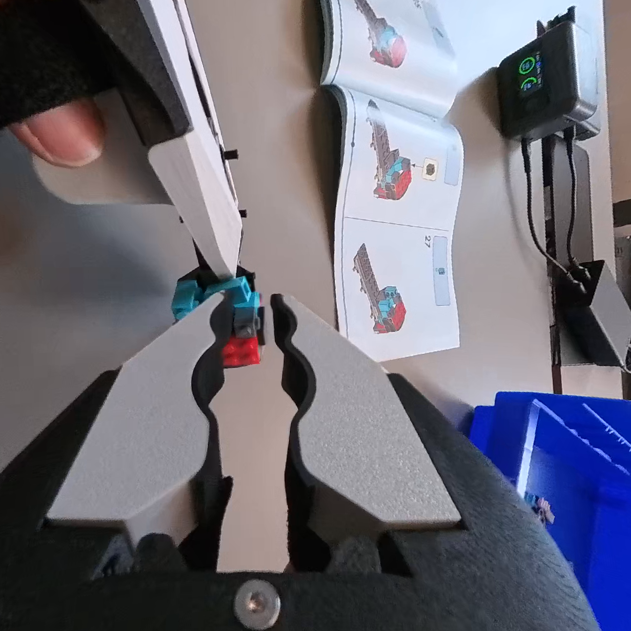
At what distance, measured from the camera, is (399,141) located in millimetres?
290

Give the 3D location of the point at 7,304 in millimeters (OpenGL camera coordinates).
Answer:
(-131, 5, -150)

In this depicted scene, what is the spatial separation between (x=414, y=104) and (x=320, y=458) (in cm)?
31.7

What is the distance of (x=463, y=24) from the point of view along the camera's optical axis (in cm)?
38.8

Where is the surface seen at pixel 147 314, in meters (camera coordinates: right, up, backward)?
(-0.085, 0.000, -0.187)

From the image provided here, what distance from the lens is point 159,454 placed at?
70 millimetres

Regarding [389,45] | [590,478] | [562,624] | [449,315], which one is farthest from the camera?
[590,478]

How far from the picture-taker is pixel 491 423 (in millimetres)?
315

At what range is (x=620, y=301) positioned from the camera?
1.608 feet

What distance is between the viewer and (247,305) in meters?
0.156

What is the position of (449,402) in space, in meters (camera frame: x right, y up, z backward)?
(0.104, -0.072, -0.334)

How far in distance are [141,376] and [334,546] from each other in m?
0.055

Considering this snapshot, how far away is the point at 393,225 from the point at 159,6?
0.741ft

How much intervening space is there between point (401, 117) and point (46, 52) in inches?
9.82

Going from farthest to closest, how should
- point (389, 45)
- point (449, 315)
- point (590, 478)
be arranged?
point (590, 478) > point (449, 315) > point (389, 45)

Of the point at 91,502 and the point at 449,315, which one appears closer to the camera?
the point at 91,502

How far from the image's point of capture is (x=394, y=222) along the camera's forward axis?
0.301 metres

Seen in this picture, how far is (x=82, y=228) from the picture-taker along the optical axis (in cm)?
17.2

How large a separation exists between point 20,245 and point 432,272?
11.02 inches

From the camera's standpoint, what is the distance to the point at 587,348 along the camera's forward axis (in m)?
0.486

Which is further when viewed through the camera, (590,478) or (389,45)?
(590,478)

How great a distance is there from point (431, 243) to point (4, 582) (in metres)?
0.325
